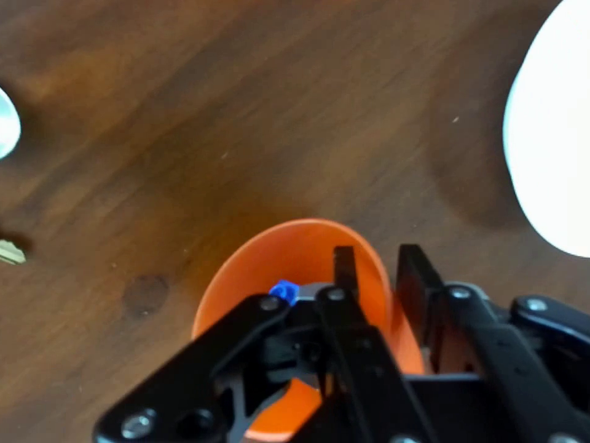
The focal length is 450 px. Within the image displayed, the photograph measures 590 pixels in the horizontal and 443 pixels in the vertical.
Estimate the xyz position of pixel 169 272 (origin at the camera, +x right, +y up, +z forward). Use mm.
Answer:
(-56, -23, 200)

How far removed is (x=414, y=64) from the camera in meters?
0.216

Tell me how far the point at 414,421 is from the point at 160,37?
0.168 m

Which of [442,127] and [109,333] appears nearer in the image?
[109,333]

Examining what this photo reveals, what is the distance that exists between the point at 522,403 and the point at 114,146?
16.6 centimetres

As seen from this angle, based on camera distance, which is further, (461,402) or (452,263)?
(452,263)

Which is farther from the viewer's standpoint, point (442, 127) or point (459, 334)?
point (442, 127)

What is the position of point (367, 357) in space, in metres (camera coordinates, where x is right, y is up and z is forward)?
(0.015, -0.028, 0.093)

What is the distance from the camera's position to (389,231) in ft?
0.752

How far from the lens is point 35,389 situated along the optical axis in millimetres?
193

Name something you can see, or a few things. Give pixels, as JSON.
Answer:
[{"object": "orange cup", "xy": [292, 255]}, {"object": "blue block", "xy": [285, 291]}]

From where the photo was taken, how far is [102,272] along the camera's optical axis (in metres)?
0.192

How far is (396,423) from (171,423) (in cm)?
4.0

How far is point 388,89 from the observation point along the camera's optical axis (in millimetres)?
214

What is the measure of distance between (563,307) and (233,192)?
133 millimetres

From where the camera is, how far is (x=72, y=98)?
0.176 meters

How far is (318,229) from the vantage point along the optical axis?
18.3 cm

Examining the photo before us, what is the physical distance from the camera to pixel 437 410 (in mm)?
86
